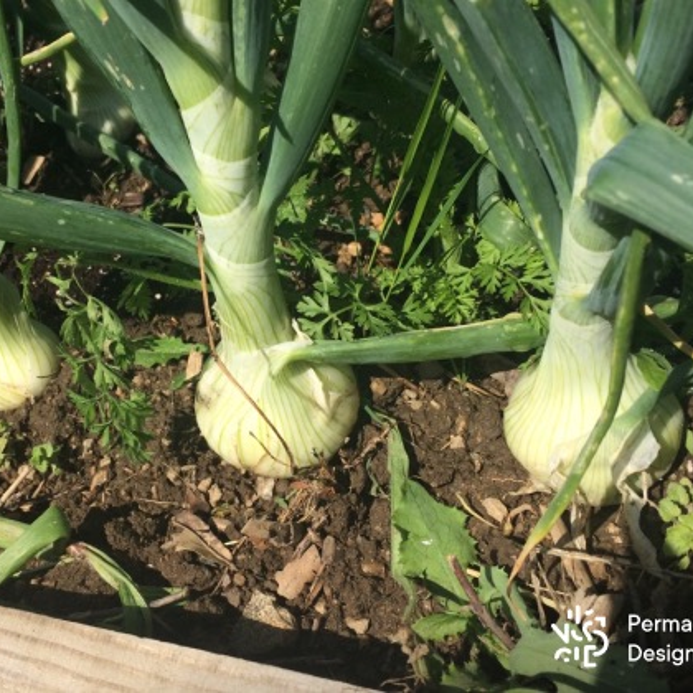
Depth of the small stone near 263,627 from the viewer, in mm? Format: JSON
=> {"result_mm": 813}
Need the twig near 220,362's length. In mm, please. Format: JSON
=> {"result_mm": 130}
Along its longest axis, how long is the wood chip near 197,538, in mm? Format: JSON
=> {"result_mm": 41}
Estimate how far from the lens the twig near 220,362 is. In mm, please. Format: JSON
=> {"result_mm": 824}
Do you know how wide the wood chip near 197,538 is, in mm? Format: JSON
=> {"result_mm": 18}
depth of the wood chip near 197,538
In mm, please. Format: JSON
=> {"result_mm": 848}
